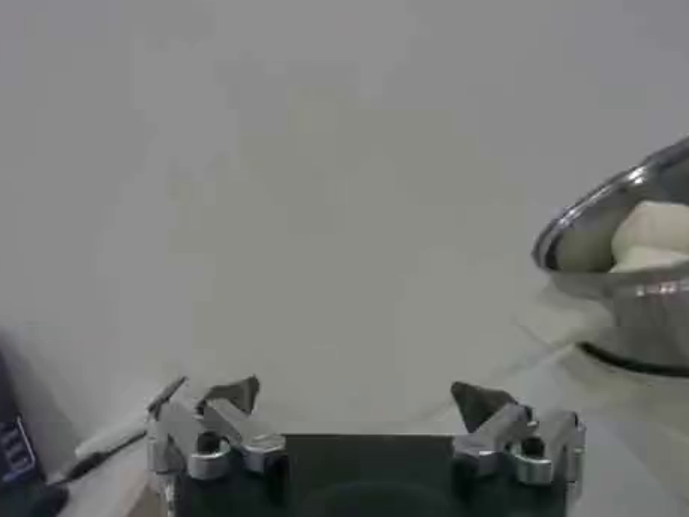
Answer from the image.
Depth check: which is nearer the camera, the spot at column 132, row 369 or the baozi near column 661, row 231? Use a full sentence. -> Weighing the spot at column 132, row 369 against the baozi near column 661, row 231 for camera distance, the nearer is the baozi near column 661, row 231.
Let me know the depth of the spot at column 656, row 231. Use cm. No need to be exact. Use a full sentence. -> The camera is separated from the spot at column 656, row 231 by 44 cm.
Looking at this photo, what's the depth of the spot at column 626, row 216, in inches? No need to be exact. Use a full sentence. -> From the viewpoint of this photo, the spot at column 626, row 216 is 19 in away.
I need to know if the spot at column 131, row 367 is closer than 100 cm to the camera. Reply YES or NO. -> YES
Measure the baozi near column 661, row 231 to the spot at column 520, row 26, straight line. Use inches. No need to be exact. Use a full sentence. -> The straight-line distance between the baozi near column 661, row 231 and the spot at column 520, row 26 is 14 in.
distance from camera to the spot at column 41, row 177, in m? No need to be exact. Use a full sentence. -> The range from the camera to the spot at column 41, row 177 is 0.74 m.
